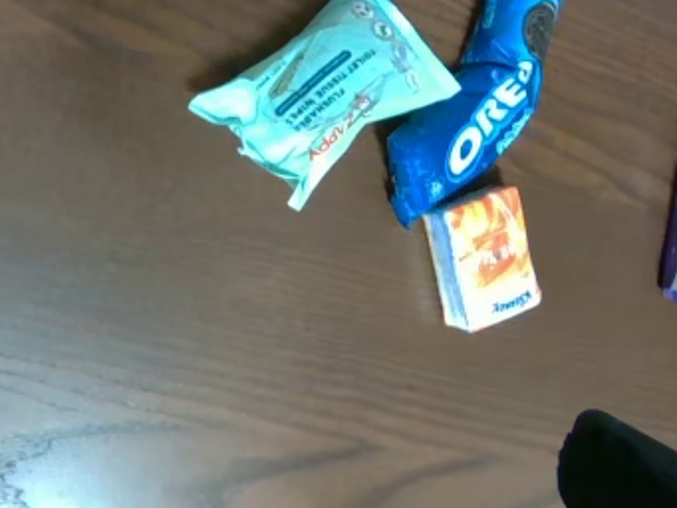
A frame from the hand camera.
> Which is nearer to the fingertips of the gripper, the packet located at (358, 70) or the orange box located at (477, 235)?
packet
